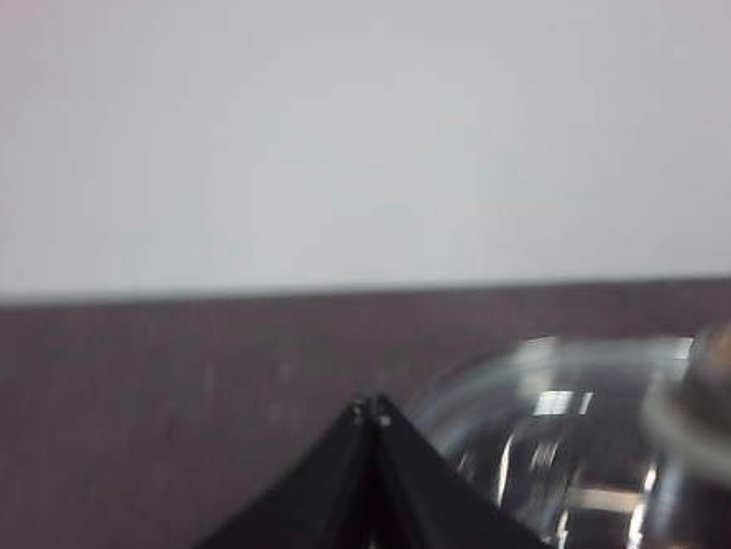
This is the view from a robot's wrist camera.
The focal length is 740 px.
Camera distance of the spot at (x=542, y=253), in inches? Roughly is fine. 34 in
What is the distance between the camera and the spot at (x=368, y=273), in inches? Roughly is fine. 33 in
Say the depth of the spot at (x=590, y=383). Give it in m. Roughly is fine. 0.35 m
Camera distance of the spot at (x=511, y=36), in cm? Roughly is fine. 78 cm
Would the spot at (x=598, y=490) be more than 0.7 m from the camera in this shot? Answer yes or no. no
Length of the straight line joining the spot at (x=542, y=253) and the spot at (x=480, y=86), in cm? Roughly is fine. 21 cm
